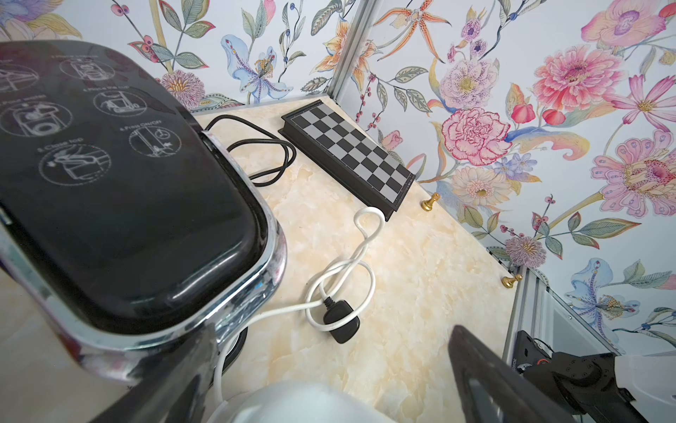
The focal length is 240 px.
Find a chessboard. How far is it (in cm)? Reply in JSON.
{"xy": [327, 137], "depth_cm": 54.6}
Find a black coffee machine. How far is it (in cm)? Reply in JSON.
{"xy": [144, 244], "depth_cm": 9.8}
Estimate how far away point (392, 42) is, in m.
0.645
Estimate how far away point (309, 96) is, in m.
0.740
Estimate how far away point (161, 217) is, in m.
0.105
